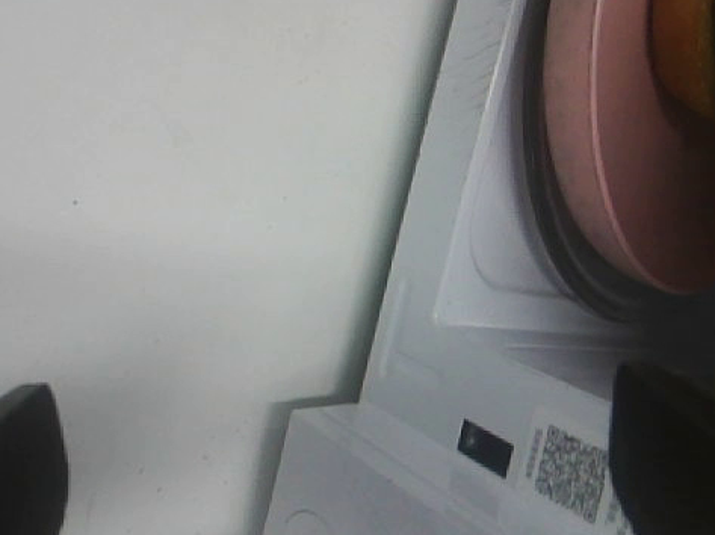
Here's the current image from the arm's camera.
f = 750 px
- At what distance from the camera does pixel column 77, row 491 appear?
1. 39.0 cm
2. 25.7 cm
3. 59.3 cm
4. 90.2 cm
- 2
- Can you tell how far the QR sticker @ column 569, row 469 is from the camera?
1. 55.8 cm
2. 35.2 cm
3. 22.2 cm
- 3
- What's the distance from my viewpoint to the plate @ column 629, row 182?
1. 19.2 cm
2. 52.7 cm
3. 31.8 cm
4. 11.6 cm
- 3
- Along the viewing direction, how far away is pixel column 433, row 525?
1. 6.3 cm
2. 9.7 cm
3. 23.0 cm
4. 14.9 cm
- 3
- Distance from the QR sticker @ column 569, row 469 to pixel column 77, row 491?
1. 7.8 cm
2. 11.1 cm
3. 15.9 cm
- 3
- If I drew a straight line from pixel column 324, row 357 to the plate @ column 629, row 182, how long would it be?
1. 28.0 cm
2. 7.6 cm
3. 4.0 cm
4. 14.6 cm
- 4
- Checking: how far is pixel column 330, row 431 from my camera right now?
1. 27.0 cm
2. 42.0 cm
- 1
- Give me the range from the camera to pixel column 289, row 445.
1. 27.8 cm
2. 49.6 cm
- 1
